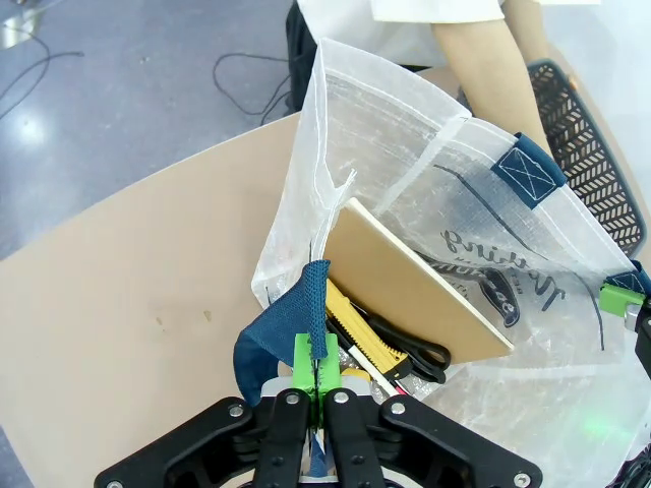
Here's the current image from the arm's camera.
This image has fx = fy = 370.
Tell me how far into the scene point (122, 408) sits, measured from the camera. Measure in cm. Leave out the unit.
37.6
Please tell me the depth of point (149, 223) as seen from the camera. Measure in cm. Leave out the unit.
42.4
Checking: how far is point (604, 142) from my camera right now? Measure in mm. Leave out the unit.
362
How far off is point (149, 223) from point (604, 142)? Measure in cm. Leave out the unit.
59.5
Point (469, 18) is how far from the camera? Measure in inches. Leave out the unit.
11.6
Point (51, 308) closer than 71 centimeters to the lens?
yes
